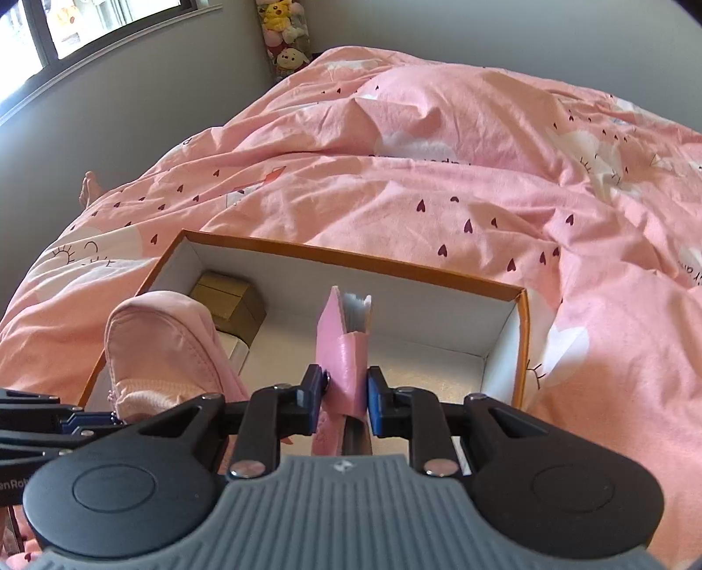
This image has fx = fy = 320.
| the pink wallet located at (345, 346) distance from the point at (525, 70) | 75.2 inches |
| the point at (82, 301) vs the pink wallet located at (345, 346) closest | The pink wallet located at (345, 346) |
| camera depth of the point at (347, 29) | 57.5 inches |
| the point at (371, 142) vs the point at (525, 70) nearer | The point at (371, 142) |
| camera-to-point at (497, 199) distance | 15.3 inches |
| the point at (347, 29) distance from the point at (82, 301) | 78.0 inches |
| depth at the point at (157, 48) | 39.5 inches |
